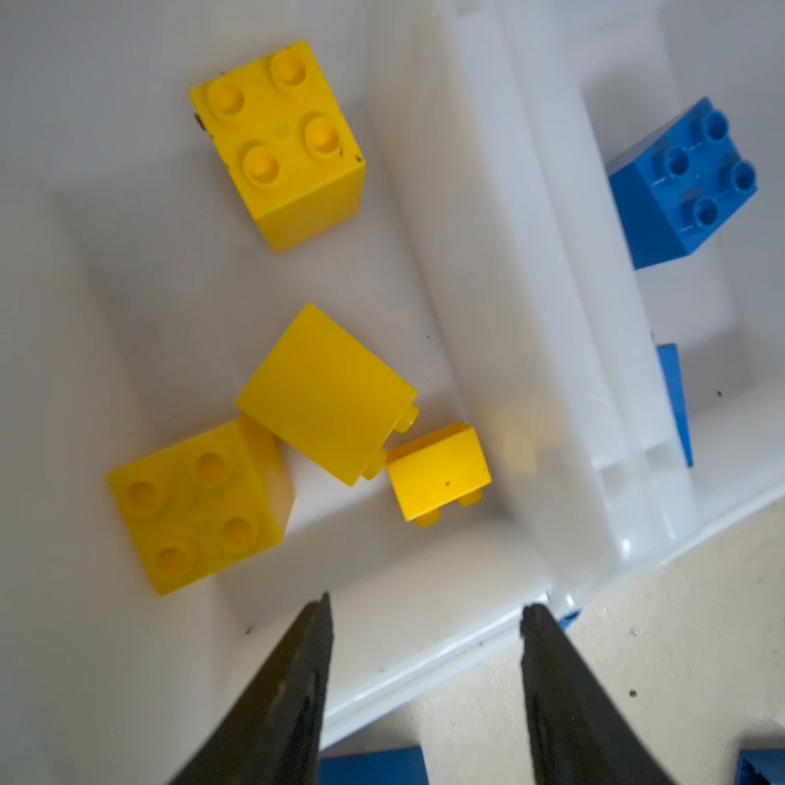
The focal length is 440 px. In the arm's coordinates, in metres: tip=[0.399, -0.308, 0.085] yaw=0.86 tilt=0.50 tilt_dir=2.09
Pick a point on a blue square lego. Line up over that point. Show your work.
Blue square lego: at (680, 178)
Going straight down, the gripper lands at: (396, 536)
Gap right in the picture ≈ 0.077 m
Gap up in the picture ≈ 0.104 m
Picture right, in the arm's axes = (cos(yaw), sin(yaw)) = (cos(0.86), sin(0.86)) = (0.652, 0.758)
Picture up, in the arm's axes = (-sin(yaw), cos(yaw)) = (-0.758, 0.652)
Move = gap right × picture right + gap up × picture up = 0.077 × (0.652, 0.758) + 0.104 × (-0.758, 0.652) = (-0.029, 0.126) m
New position = tip + move = (0.399, -0.308) + (-0.029, 0.126) = (0.370, -0.182) m
Length of the move = √((-0.029)² + 0.126²) = 0.129 m
Lined up already (within 0.02 m)? 0.129 ≥ 0.02, so no
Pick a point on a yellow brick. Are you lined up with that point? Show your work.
Yellow brick: at (322, 394)
Going straight down, the gripper lands at: (396, 536)
Gap right in the picture ≈ -0.023 m
Gap up in the picture ≈ 0.049 m
Picture right, in the arm's axes = (cos(yaw), sin(yaw)) = (cos(0.86), sin(0.86)) = (0.652, 0.758)
Picture up, in the arm's axes = (-sin(yaw), cos(yaw)) = (-0.758, 0.652)
Move = gap right × picture right + gap up × picture up = -0.023 × (0.652, 0.758) + 0.049 × (-0.758, 0.652) = (-0.052, 0.015) m
New position = tip + move = (0.399, -0.308) + (-0.052, 0.015) = (0.347, -0.293) m
Length of the move = √((-0.052)² + 0.015²) = 0.054 m
Lined up (within 0.02 m)? 0.054 ≥ 0.02, so no
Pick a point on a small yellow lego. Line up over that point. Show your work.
Small yellow lego: at (269, 112)
Going straight down, the gripper lands at: (396, 536)
Gap right in the picture ≈ -0.034 m
Gap up in the picture ≈ 0.110 m
Picture right, in the arm's axes = (cos(yaw), sin(yaw)) = (cos(0.86), sin(0.86)) = (0.652, 0.758)
Picture up, in the arm's axes = (-sin(yaw), cos(yaw)) = (-0.758, 0.652)
Move = gap right × picture right + gap up × picture up = -0.034 × (0.652, 0.758) + 0.110 × (-0.758, 0.652) = (-0.106, 0.046) m
New position = tip + move = (0.399, -0.308) + (-0.106, 0.046) = (0.293, -0.262) m
Length of the move = √((-0.106)² + 0.046²) = 0.116 m
Lined up already (within 0.02 m)? 0.116 ≥ 0.02, so no
